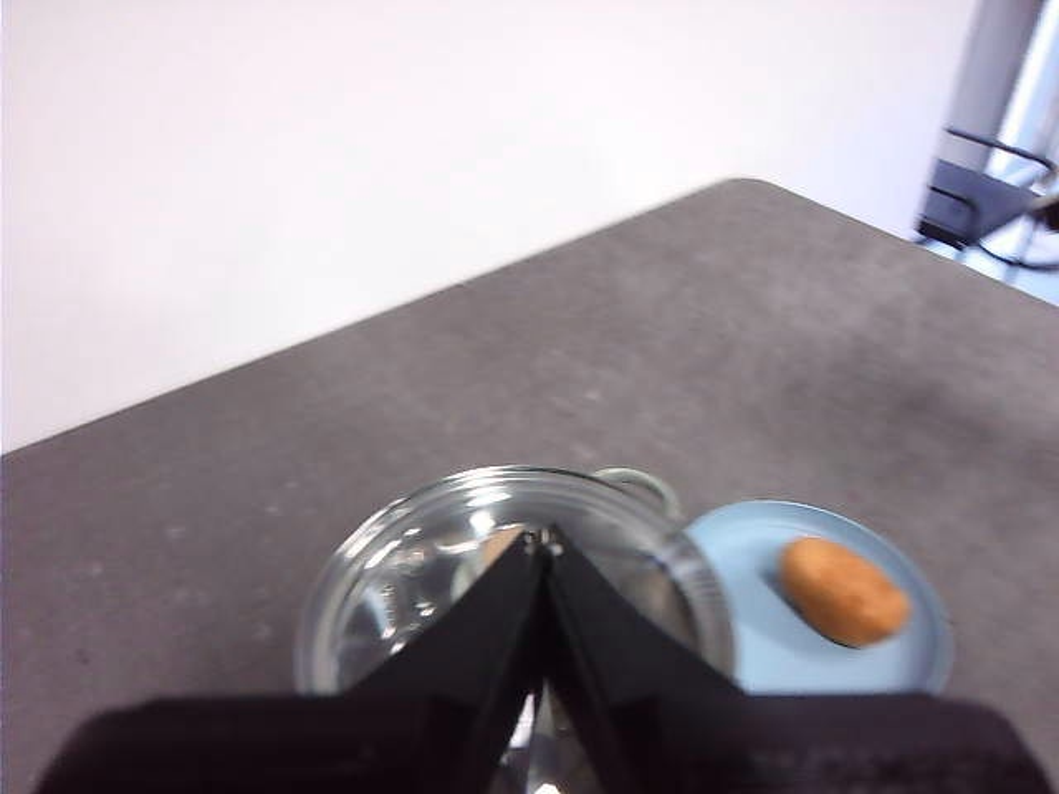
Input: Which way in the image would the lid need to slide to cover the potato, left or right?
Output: Right
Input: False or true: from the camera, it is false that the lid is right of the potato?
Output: True
